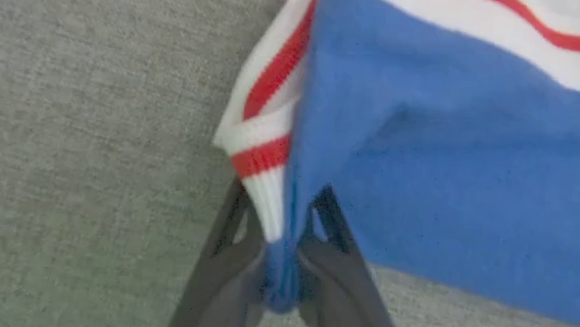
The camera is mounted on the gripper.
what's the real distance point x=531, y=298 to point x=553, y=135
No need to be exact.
4cm

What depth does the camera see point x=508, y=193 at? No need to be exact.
13cm

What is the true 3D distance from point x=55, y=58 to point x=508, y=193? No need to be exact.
12cm

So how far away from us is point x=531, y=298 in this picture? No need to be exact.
14cm

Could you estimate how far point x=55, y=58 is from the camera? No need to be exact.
11cm

